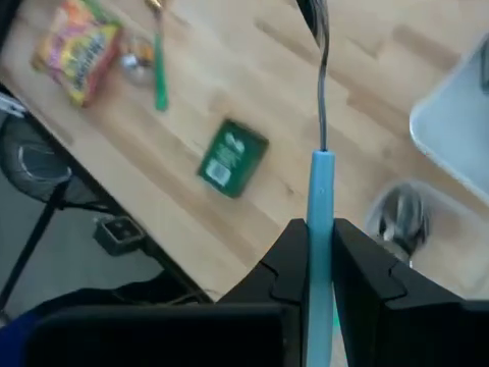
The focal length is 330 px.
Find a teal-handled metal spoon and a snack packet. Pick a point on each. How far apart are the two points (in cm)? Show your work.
Teal-handled metal spoon: pixel (163, 101), depth: about 45.9 cm
Snack packet: pixel (74, 55), depth: about 45.5 cm
Gap across the image: about 13.8 cm
Depth gap = 45.9 - 45.5 = 0.4 cm
Total distance = sqrt(gap across the image^2 + depth gap^2) = sqrt(13.8^2 + 0.4^2) = 13.8 cm
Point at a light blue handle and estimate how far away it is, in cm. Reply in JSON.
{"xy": [321, 179], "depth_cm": 9.8}
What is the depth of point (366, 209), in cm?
37.0
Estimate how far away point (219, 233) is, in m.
0.43
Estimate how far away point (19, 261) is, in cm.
179.3
